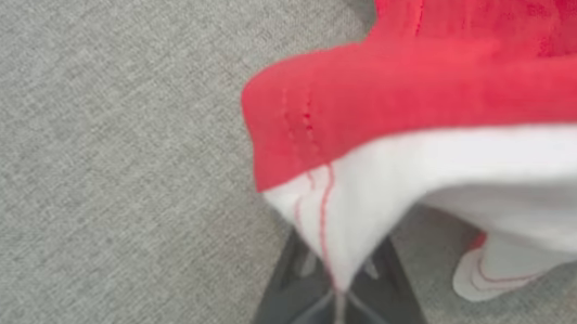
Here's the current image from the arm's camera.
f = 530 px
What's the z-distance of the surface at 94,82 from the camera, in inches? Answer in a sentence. Seen from the camera, the surface at 94,82 lies at a depth of 6.9 inches.
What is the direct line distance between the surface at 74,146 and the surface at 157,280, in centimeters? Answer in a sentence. The surface at 74,146 and the surface at 157,280 are 5.0 centimeters apart.
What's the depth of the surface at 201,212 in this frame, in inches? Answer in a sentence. The surface at 201,212 lies at roughly 6.2 inches from the camera.
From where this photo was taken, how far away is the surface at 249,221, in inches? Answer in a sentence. The camera sees the surface at 249,221 at a depth of 6.1 inches.
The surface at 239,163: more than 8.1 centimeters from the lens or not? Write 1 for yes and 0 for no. 1
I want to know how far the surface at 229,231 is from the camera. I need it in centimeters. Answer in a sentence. Relative to the camera, the surface at 229,231 sits at a depth of 15.5 centimeters.
